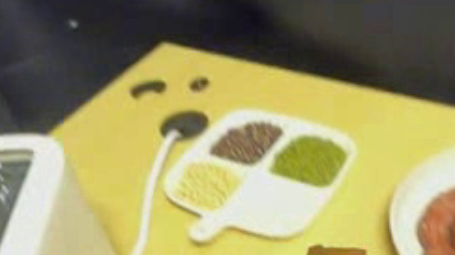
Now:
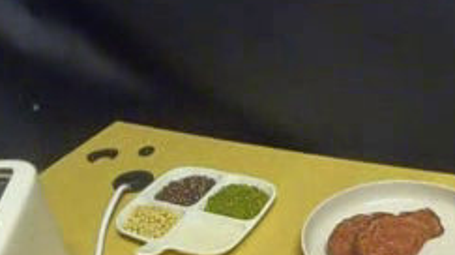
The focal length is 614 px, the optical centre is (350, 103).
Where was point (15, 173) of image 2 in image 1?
[37, 154]
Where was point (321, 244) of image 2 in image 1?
[412, 226]
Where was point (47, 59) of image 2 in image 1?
out of view
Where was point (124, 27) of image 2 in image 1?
out of view
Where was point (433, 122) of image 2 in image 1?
out of view
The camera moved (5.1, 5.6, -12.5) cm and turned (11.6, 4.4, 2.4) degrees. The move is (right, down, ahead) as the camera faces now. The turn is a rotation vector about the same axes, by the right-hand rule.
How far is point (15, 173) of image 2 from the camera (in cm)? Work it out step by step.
In image 1: (37, 154)
Lens distortion: too large to triangulate
Depth by eye ≈ 46.0 cm
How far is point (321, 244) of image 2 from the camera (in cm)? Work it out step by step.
In image 1: (412, 226)
Lens distortion: too large to triangulate
Depth by eye ≈ 60.4 cm
